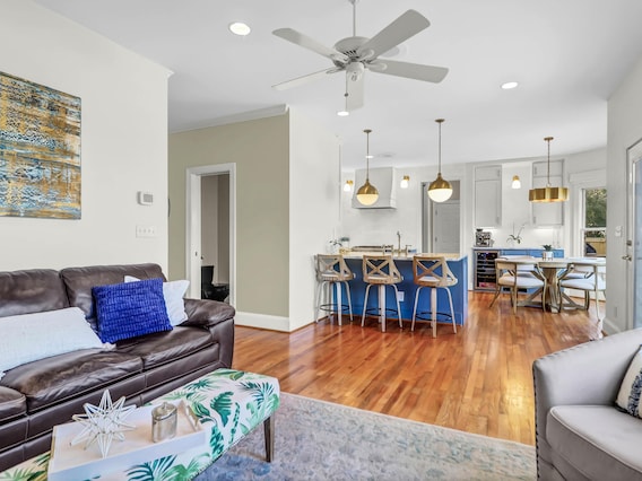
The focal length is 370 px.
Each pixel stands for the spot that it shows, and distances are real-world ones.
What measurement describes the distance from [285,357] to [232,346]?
32.0 inches

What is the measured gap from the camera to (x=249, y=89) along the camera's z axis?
4010mm

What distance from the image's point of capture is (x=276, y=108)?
4.54 m

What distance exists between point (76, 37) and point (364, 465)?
348 centimetres

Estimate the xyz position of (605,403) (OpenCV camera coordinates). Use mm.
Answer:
(1224, 703, 1578)

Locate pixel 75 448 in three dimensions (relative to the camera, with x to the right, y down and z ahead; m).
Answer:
(-0.83, 0.70, 1.26)

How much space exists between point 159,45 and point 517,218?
7.07 metres

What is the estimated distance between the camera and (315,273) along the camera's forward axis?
16.7 feet

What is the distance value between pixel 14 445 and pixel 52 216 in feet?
5.11

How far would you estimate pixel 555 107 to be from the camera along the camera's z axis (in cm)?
454

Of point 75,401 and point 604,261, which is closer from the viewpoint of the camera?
point 75,401

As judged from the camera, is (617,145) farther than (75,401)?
Yes

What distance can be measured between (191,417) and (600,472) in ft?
4.83

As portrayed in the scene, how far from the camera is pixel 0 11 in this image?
7.79 ft

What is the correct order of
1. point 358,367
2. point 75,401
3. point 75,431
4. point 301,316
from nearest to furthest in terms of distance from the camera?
point 75,431 < point 75,401 < point 358,367 < point 301,316

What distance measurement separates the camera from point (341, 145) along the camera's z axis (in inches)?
248

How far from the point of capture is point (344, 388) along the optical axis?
111 inches

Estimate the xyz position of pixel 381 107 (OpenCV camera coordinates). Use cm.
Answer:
(75, -165, 460)

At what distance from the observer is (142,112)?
3.32 m

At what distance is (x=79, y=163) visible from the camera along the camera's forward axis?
279cm

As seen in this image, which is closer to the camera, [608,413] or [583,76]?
[608,413]

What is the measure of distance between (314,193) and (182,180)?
189 cm

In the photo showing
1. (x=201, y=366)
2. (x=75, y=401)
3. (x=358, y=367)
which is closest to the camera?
(x=75, y=401)
